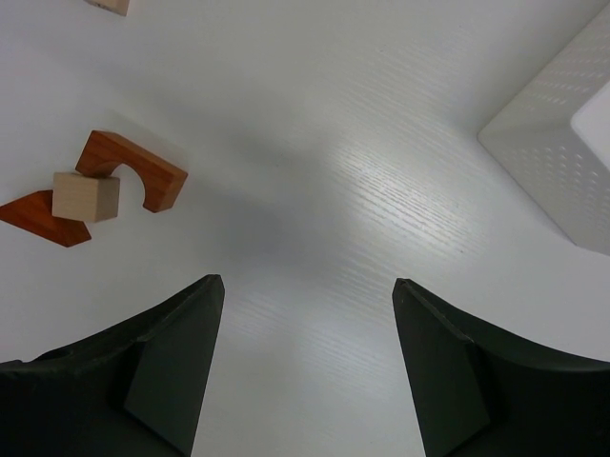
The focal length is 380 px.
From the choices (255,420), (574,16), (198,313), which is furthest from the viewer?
(255,420)

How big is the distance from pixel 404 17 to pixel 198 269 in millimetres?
229

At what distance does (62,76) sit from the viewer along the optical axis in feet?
0.85

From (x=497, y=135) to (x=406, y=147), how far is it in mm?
58

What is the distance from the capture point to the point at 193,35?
25.2cm

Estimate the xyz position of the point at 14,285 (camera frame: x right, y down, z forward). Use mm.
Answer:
(-229, 40, 285)

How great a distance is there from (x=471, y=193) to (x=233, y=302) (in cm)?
19.3

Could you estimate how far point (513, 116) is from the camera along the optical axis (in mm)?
229

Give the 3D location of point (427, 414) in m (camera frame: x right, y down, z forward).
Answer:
(0.033, 0.052, 0.107)

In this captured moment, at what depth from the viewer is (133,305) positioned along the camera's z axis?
0.29 meters

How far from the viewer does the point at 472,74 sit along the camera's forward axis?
25.6cm

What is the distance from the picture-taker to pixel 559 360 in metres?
0.07

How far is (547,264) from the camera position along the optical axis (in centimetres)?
27.9

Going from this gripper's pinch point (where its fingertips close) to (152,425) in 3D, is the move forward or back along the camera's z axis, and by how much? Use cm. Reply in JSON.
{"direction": "back", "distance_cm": 6.4}

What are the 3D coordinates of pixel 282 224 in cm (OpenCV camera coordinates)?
(-2.2, -0.7, 27.5)

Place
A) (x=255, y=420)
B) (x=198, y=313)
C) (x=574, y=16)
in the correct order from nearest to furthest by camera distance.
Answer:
1. (x=198, y=313)
2. (x=574, y=16)
3. (x=255, y=420)

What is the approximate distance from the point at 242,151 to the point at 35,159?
15.1 cm

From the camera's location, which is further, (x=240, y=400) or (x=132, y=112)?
(x=240, y=400)

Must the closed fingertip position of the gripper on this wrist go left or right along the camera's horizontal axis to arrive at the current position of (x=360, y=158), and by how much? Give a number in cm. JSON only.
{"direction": "right", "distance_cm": 3.7}

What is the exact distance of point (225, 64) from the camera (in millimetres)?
256

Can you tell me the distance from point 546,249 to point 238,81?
0.837ft

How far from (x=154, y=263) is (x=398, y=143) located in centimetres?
20.0

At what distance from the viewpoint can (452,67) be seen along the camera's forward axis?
255mm

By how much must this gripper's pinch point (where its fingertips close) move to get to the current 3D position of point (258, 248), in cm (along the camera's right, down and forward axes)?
(-3.7, -1.0, 13.0)

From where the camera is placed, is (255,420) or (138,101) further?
(255,420)

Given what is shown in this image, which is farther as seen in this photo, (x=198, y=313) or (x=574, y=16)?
(x=574, y=16)

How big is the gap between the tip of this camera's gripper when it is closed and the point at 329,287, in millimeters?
137
